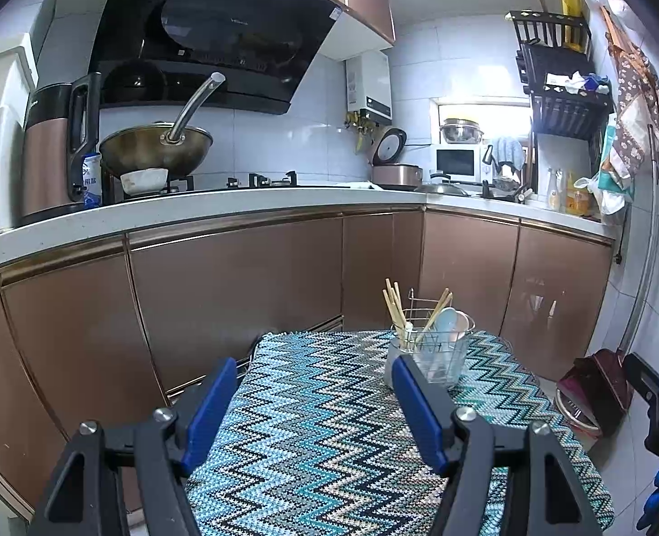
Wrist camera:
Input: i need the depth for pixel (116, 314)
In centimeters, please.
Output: 36.9 centimeters from the camera.
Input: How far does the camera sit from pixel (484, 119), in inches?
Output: That's 56.0 inches.
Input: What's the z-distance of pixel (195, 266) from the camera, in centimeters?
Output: Estimated at 48.1 centimeters.
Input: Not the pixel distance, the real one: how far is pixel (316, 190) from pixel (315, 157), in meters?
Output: Around 0.844 meters, point to point.
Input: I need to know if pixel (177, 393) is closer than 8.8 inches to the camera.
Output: no
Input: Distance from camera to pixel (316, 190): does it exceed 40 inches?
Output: no
